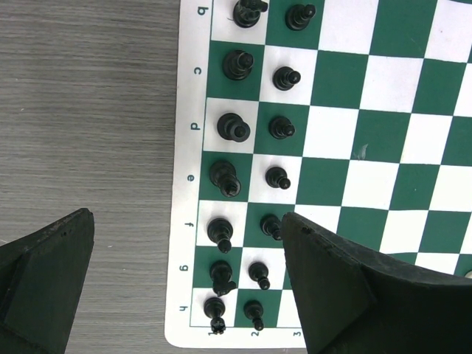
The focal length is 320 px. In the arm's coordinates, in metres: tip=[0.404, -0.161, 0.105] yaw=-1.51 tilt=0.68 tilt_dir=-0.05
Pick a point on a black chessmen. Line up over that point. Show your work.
Black chessmen: pixel (299, 15)
Where the gripper would land: (178, 180)
Offset right in the image ≈ 0.076 m
Offset up in the image ≈ 0.109 m
Image right, in the arm's axes = (cos(yaw), sin(yaw)) = (cos(-1.51), sin(-1.51)) = (0.061, -0.998)
Image up, in the arm's axes = (-sin(yaw), cos(yaw)) = (0.998, 0.061)
Move = offset right * image right + offset up * image up = 0.076 * (0.061, -0.998) + 0.109 * (0.998, 0.061) = (0.113, -0.069) m
New position = tip + move = (0.404, -0.161) + (0.113, -0.069) = (0.517, -0.230) m
Distance to move = sqrt(0.113^2 + (-0.069)^2) = 0.132 m
Lined up to begin with (within 0.02 m)? 0.132 >= 0.02, so no
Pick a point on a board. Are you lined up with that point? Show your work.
Board: pixel (390, 158)
Where the gripper would land: (178, 180)
Offset right in the image ≈ 0.159 m
Offset up in the image ≈ 0.015 m
Image right, in the arm's axes = (cos(yaw), sin(yaw)) = (cos(-1.51), sin(-1.51)) = (0.061, -0.998)
Image up, in the arm's axes = (-sin(yaw), cos(yaw)) = (0.998, 0.061)
Move = offset right * image right + offset up * image up = 0.159 * (0.061, -0.998) + 0.015 * (0.998, 0.061) = (0.025, -0.158) m
New position = tip + move = (0.404, -0.161) + (0.025, -0.158) = (0.429, -0.319) m
Distance to move = sqrt(0.025^2 + (-0.158)^2) = 0.160 m
Lined up (within 0.02 m)? 0.160 >= 0.02, so no
